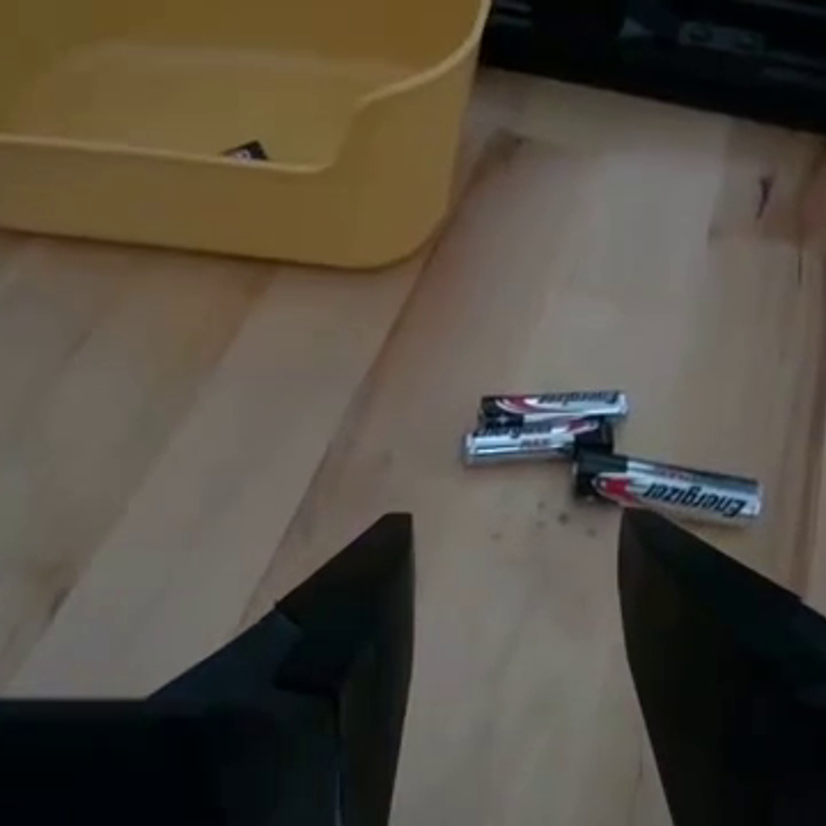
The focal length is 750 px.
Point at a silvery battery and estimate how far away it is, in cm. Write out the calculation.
Position in the image: (531, 409)
Edge pixels: (480, 409), (627, 405)
Apparent size = sqrt((627 - 480)^2 + (409 - 405)^2) = 147 px
True size: about 4.3 cm
Depth = focal length * true size / apparent size = 750 * 4.3 / 147 = 21.9 cm
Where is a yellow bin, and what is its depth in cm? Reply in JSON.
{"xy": [79, 106], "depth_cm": 31.2}
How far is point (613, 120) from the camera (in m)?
0.313
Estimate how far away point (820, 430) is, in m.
0.226
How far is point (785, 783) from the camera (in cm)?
6.2
